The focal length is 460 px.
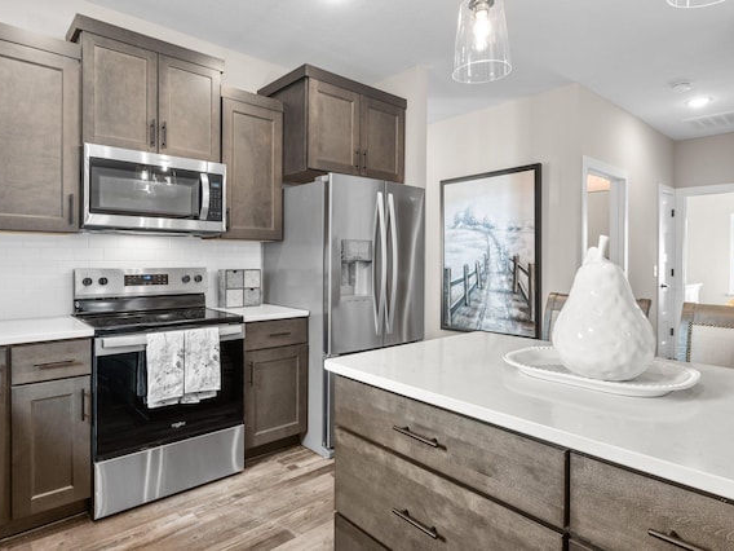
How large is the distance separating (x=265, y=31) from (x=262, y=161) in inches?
33.6

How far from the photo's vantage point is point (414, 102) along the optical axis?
12.0 feet

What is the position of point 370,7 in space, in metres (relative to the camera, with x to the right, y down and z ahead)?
(0.02, -1.62, 2.80)

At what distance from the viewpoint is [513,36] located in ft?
10.6

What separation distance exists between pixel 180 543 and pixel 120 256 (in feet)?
5.44

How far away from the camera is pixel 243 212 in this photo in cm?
299

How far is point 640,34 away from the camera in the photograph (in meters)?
3.24

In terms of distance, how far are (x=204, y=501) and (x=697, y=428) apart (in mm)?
2238

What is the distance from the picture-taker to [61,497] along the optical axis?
6.79ft

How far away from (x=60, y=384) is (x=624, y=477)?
2.21 meters

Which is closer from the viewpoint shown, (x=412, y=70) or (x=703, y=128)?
(x=412, y=70)

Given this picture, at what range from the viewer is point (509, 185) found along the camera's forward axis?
444 cm

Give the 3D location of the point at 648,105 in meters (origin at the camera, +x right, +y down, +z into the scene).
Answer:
(2.78, -1.68, 4.68)

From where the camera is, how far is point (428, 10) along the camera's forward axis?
2.85 meters

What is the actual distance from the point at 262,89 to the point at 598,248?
291 cm

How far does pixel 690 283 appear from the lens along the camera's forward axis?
776 cm

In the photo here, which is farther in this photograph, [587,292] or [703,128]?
[703,128]

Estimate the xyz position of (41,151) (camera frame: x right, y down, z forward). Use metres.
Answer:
(-1.60, -0.61, 2.24)

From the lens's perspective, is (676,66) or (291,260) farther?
(676,66)

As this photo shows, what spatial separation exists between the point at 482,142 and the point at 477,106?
1.16 feet

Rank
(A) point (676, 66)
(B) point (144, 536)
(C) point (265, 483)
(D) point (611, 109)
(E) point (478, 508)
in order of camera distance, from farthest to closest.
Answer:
1. (D) point (611, 109)
2. (A) point (676, 66)
3. (C) point (265, 483)
4. (B) point (144, 536)
5. (E) point (478, 508)

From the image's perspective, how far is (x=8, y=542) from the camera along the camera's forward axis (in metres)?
1.99

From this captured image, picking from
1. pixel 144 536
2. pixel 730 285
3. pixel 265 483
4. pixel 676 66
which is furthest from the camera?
pixel 730 285
